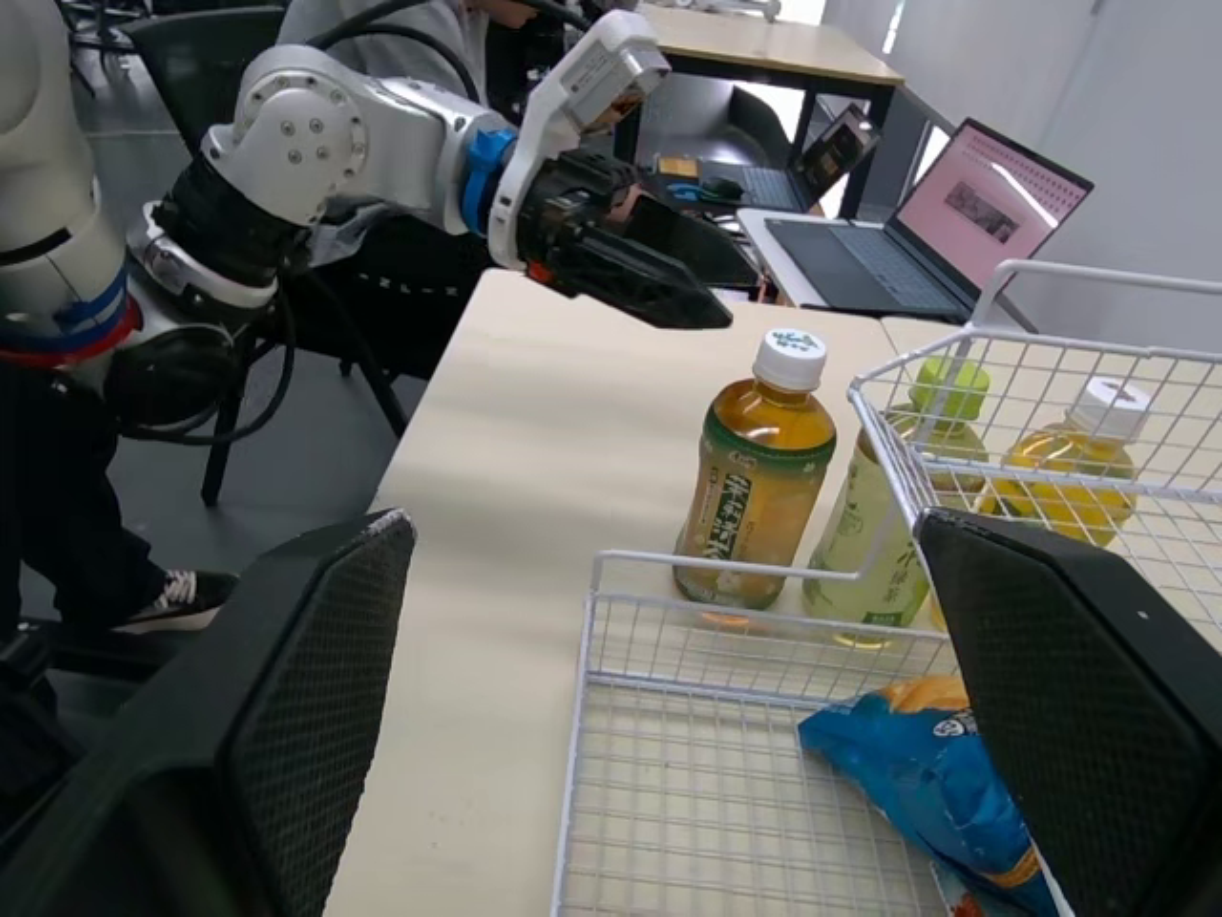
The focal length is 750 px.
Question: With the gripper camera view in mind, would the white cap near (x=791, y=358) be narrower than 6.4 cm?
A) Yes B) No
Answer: A

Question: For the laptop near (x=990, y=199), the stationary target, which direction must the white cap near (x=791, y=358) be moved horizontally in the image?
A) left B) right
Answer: B

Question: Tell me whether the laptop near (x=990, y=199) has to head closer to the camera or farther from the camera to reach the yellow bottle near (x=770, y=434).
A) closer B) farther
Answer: A

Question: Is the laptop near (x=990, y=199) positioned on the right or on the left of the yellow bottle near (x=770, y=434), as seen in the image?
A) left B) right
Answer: B

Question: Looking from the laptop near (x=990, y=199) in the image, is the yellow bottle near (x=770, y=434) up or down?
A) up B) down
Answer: B

